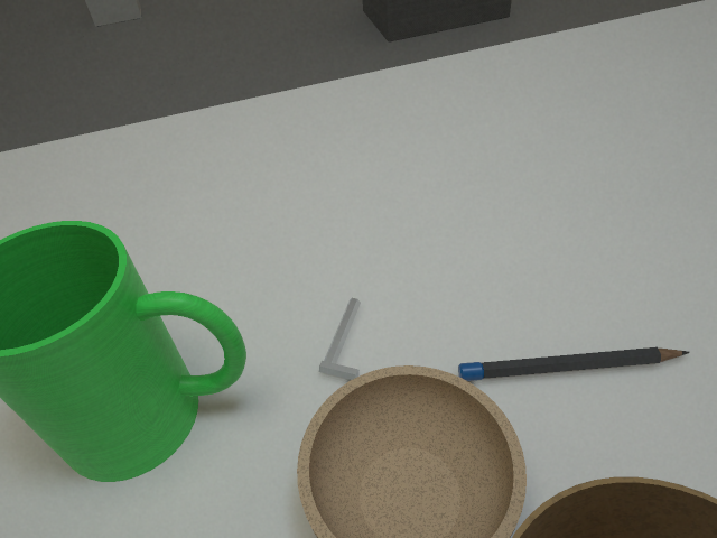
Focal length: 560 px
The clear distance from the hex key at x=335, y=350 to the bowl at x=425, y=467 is 0.03 metres.
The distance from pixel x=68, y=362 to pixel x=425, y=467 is 0.16 metres.
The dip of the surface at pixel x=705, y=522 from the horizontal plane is 90 deg.
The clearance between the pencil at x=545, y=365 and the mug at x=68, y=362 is 0.11 metres.
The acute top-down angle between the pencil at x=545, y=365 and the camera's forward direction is 89 deg.
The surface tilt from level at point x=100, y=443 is 90 deg.
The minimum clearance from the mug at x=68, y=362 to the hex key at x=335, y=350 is 0.05 metres.
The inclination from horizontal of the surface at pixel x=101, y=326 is 90 deg.
